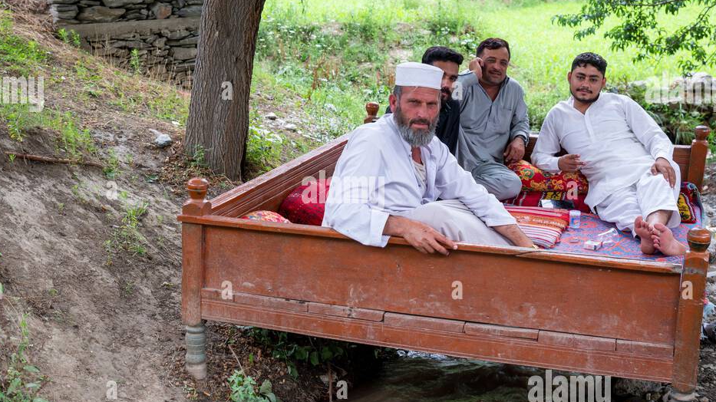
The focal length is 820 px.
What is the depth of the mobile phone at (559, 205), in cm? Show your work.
Opposite edges: (538, 203), (574, 205)
Physical span across the line of sight ~ 26.9 cm
Span in pixels = sqrt((574 - 538)**2 + (205 - 203)**2) = 36 px
Distance from the camera = focal length * physical span / span in pixels = 820 * 26.9 / 36 = 612.7 cm
